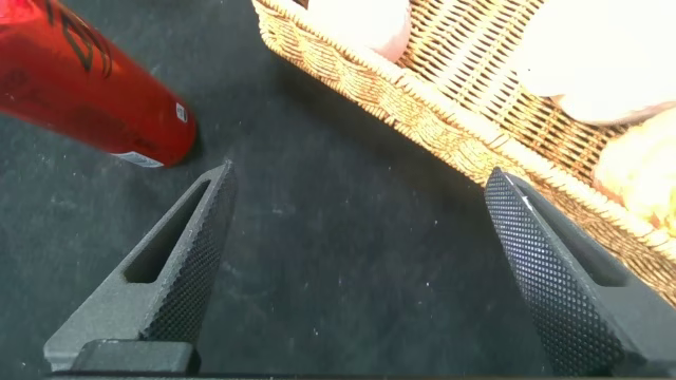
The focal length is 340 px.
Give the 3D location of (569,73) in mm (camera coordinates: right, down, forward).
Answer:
(129, -66, 186)

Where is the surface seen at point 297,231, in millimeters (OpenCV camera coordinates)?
(-26, 25, 230)

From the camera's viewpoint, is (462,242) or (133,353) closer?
(133,353)

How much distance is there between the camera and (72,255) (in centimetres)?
24.3

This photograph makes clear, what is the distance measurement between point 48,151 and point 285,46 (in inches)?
7.89

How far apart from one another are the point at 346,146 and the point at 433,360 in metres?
0.146

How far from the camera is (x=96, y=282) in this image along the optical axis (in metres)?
0.238

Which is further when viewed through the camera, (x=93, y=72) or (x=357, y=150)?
(x=357, y=150)

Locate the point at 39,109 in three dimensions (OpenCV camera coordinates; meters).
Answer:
(-0.126, -0.036, 0.145)

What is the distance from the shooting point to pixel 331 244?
0.226 meters

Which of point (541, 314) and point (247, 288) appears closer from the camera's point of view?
point (541, 314)

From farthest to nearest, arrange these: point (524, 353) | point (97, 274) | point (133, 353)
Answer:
point (97, 274), point (524, 353), point (133, 353)

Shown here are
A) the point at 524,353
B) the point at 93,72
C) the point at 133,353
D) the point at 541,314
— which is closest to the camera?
the point at 133,353

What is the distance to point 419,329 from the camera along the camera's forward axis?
0.210m

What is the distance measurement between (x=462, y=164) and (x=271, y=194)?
12.6cm

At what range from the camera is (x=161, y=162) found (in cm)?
23.2

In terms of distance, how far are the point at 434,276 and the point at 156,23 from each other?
0.283 metres

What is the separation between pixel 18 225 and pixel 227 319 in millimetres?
177

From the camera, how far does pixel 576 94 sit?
191 mm

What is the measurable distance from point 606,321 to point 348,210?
0.168 meters

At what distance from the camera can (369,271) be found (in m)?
0.220

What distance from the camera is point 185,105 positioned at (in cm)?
24.3

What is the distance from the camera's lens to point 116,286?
0.246ft
